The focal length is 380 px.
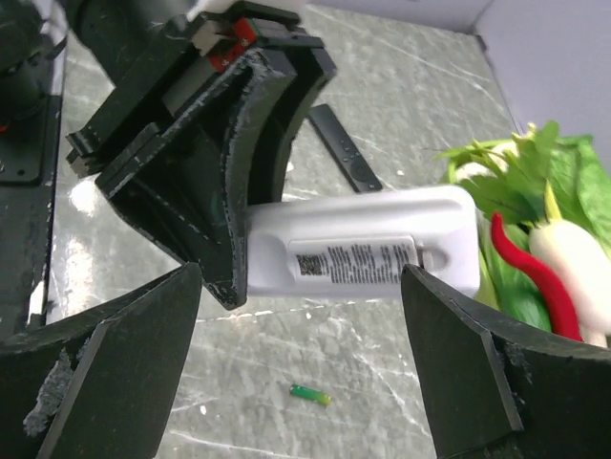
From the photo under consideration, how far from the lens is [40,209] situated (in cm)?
37.5

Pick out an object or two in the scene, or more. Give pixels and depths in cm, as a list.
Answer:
- white remote control (382, 251): 15.1 cm
- black remote (346, 148): 52.3 cm

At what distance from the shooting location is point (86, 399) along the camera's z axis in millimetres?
77

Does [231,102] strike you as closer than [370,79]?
Yes

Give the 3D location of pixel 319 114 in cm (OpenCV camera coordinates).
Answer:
(1.0, -16.0, 53.2)

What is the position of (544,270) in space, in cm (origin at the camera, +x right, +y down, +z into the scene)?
(21.8, 4.0, 34.9)

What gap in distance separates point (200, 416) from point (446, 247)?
31.4 centimetres

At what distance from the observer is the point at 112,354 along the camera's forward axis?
0.09 metres

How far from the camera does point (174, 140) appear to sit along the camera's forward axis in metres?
0.14

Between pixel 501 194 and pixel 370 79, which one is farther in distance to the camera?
pixel 370 79

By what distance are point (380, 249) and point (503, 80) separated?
2.438 feet

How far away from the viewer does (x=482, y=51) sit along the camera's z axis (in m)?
0.77

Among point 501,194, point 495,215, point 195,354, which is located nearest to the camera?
point 495,215

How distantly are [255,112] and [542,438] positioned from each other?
0.12 meters

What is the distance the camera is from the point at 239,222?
162mm

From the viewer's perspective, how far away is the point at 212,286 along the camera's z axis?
185 millimetres

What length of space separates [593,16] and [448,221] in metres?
0.67

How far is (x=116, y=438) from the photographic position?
3.50 inches
